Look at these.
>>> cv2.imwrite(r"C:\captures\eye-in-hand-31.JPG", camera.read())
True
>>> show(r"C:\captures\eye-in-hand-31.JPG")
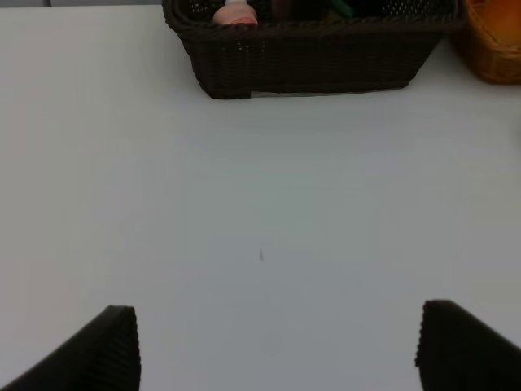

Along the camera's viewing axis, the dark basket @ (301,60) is 51.1 centimeters out.
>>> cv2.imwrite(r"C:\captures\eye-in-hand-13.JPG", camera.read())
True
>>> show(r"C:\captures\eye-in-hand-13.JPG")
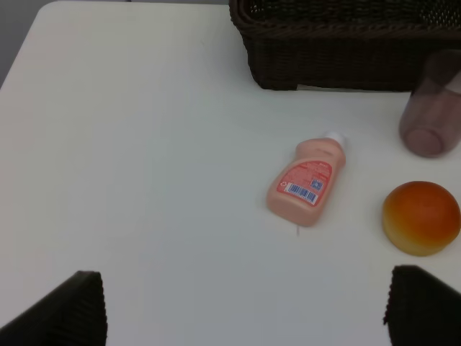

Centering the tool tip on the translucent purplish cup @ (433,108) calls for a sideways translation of 19.7 centimeters to the right.
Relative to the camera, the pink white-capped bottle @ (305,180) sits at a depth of 42.5 centimeters.
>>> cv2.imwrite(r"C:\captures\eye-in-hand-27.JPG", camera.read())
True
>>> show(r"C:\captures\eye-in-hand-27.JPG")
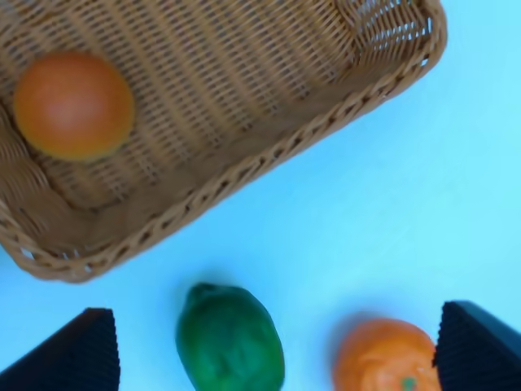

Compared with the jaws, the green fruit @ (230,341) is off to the left.
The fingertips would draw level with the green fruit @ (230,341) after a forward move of 12.2 centimeters.
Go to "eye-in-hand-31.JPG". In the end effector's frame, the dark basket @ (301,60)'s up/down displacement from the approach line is 0.6 centimeters up.
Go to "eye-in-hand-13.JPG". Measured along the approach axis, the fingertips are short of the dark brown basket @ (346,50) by 39.4 centimeters.
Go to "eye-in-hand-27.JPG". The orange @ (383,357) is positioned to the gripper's right.
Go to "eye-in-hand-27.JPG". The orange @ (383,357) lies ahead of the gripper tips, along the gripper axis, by 13.6 centimeters.
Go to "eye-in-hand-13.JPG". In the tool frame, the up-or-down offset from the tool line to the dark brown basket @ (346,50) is 1.2 centimeters up.
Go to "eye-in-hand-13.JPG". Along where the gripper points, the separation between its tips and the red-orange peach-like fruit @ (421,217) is 24.7 centimeters.
